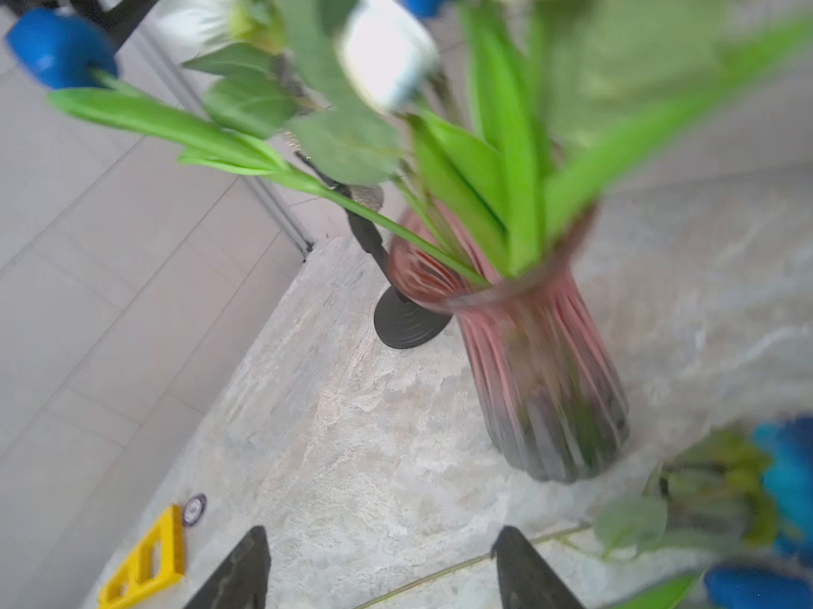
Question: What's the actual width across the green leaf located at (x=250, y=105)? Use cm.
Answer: It's about 3.5 cm across.

